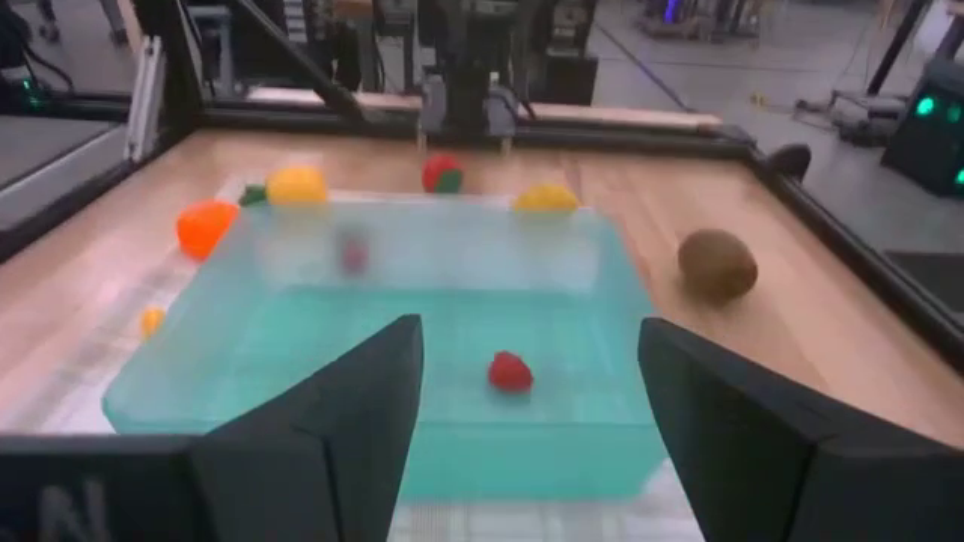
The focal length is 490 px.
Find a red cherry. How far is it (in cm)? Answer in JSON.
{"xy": [509, 375], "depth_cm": 29.0}
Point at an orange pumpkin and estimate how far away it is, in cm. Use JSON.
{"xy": [205, 219], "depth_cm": 37.8}
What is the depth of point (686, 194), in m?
0.55
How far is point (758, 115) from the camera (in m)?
3.46
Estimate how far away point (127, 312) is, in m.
0.33
